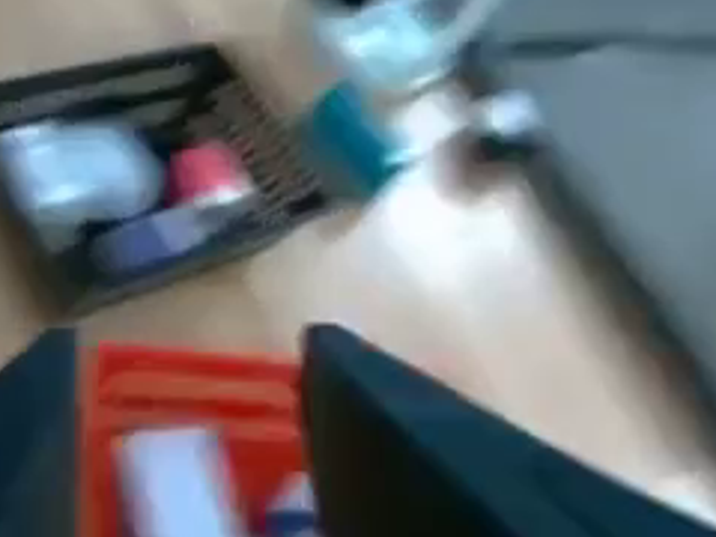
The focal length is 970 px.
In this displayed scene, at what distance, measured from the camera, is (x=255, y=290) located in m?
0.486

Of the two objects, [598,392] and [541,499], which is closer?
[541,499]

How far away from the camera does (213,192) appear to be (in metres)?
0.465

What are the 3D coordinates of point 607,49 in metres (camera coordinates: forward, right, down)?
(2.547, 0.585, -0.537)

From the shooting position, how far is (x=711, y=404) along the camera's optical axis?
23.26 inches

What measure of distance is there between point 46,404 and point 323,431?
2.9 cm

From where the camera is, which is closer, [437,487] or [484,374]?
[437,487]

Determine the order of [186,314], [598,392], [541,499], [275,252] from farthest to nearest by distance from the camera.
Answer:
[598,392], [275,252], [186,314], [541,499]

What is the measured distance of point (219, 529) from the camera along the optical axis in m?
0.367

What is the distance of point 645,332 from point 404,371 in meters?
0.540

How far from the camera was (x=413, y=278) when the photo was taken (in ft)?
1.796

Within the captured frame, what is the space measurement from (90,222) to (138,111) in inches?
3.09

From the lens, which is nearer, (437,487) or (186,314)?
(437,487)

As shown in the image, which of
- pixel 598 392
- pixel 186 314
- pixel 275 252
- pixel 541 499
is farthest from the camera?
pixel 598 392

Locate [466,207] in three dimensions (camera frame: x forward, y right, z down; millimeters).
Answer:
(606, 60, -37)

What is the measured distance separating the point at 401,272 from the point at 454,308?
1.34 inches

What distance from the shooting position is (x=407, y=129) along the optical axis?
61.9 centimetres

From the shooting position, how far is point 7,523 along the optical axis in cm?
6.5

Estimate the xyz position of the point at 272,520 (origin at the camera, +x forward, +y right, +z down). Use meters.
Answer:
(0.386, -0.034, 0.098)

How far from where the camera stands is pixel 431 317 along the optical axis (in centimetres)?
53.8

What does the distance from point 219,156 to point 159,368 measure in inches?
6.00

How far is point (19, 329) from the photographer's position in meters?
0.406

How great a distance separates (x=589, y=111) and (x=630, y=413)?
185.9cm
